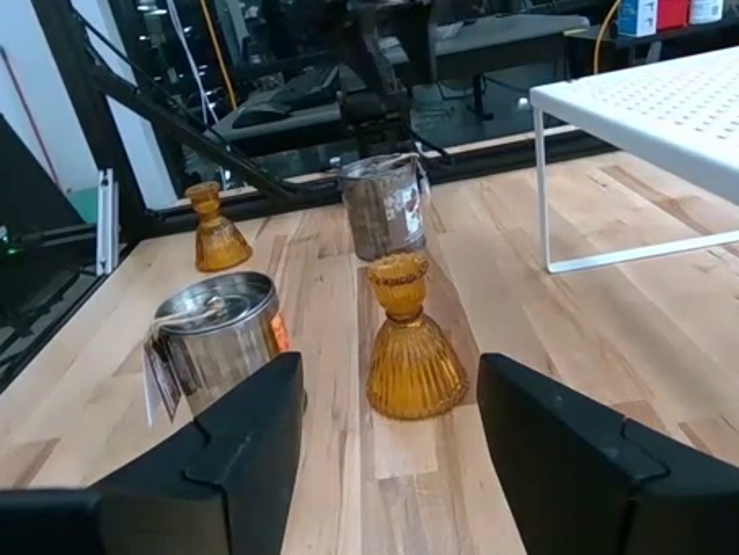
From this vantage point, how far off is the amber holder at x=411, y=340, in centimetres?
33.6 cm

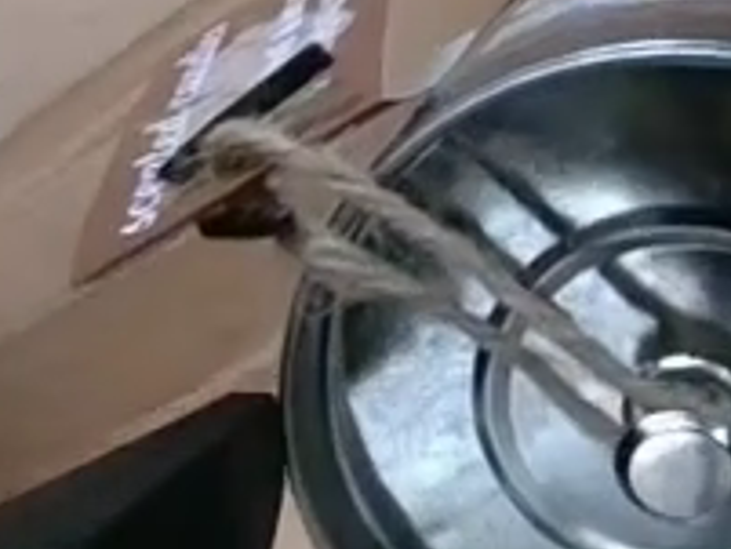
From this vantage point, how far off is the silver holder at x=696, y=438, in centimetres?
10.0 cm

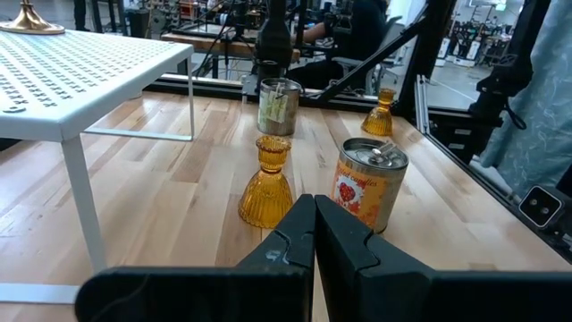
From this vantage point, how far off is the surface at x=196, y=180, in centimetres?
39.7 cm

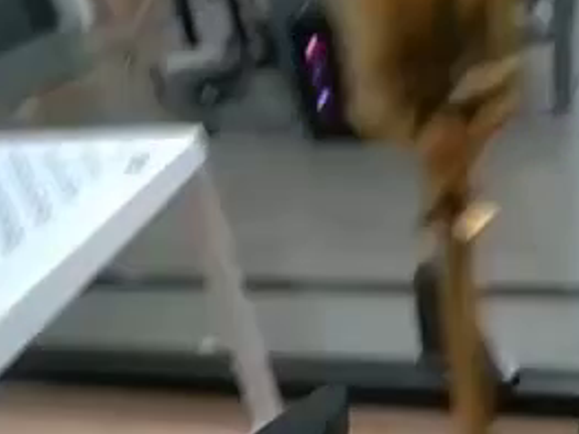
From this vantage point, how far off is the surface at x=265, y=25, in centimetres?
379.5 cm

